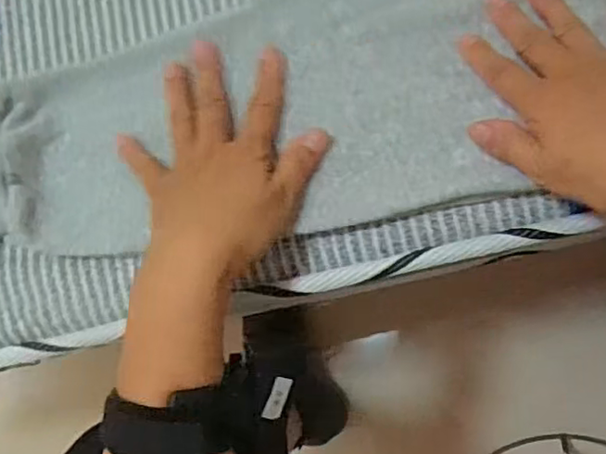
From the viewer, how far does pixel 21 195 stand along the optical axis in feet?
1.312

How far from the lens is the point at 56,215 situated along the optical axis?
40.1 centimetres

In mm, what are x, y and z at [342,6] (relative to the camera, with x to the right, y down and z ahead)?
(26, -134, 379)

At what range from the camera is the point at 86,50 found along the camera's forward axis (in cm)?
42.7

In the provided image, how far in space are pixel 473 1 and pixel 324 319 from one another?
0.517m

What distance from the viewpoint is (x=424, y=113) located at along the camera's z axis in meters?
0.354

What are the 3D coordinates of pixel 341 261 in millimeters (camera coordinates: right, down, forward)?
(24, 21, 364)

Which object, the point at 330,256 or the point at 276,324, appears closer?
the point at 330,256

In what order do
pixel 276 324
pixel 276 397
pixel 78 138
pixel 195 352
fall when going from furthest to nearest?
1. pixel 276 324
2. pixel 78 138
3. pixel 276 397
4. pixel 195 352

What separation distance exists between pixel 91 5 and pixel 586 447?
673 mm

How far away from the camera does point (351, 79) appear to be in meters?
0.370

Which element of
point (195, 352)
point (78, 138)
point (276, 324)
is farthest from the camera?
point (276, 324)

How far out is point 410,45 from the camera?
0.364m

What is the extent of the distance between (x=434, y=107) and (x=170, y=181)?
0.518ft

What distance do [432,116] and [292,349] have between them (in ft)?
1.652

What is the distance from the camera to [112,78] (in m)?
0.417

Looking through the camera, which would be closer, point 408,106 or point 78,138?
point 408,106

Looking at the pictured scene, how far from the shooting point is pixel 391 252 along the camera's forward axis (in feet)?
1.169

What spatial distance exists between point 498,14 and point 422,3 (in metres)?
0.046

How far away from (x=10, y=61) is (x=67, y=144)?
7.7cm

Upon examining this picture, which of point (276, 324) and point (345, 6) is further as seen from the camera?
point (276, 324)

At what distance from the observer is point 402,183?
34.5 cm

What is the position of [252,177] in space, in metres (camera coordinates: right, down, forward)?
(-0.025, -0.026, 0.337)
